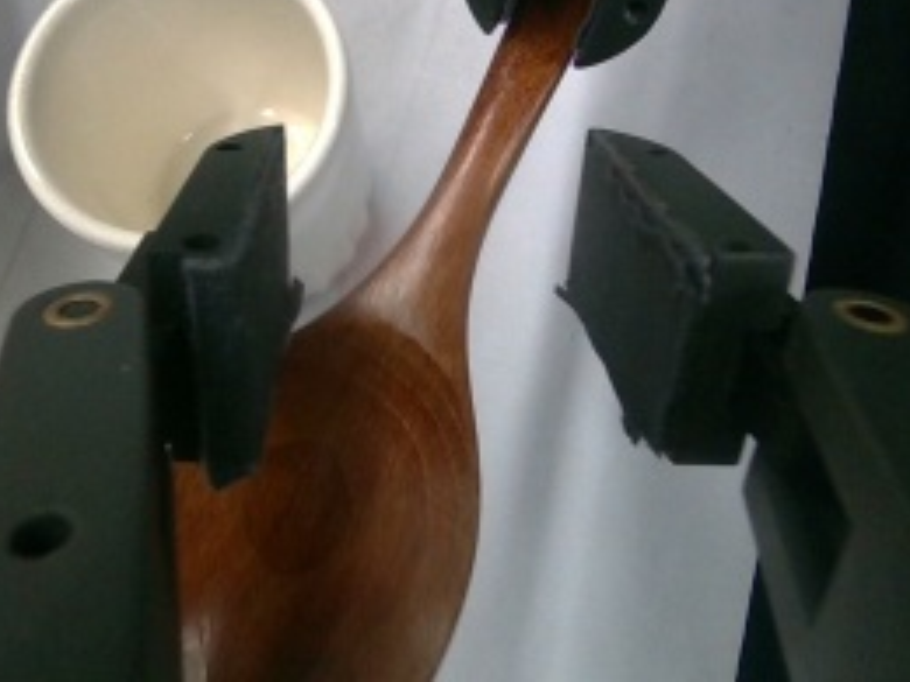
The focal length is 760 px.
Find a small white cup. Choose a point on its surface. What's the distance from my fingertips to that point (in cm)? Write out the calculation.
Where the fingertips would meet: pixel (415, 229), depth: about 10.8 cm
Small white cup: pixel (183, 54), depth: about 17.2 cm
Ahead = object depth - fingertip depth = 17.2 - 10.8 = 6.4 cm
Right of the fingertips: about -5.0 cm
Down from the fingertips: about -4.3 cm
Total distance = sqrt(ahead^2 + right^2 + down^2) = sqrt(6.4^2 + (-5.0)^2 + (-4.3)^2) = 9.2 cm
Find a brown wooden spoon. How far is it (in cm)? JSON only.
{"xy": [327, 550], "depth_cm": 9.7}
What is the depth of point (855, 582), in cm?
6.0
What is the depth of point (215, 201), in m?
0.089
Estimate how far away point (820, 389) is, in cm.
6.9
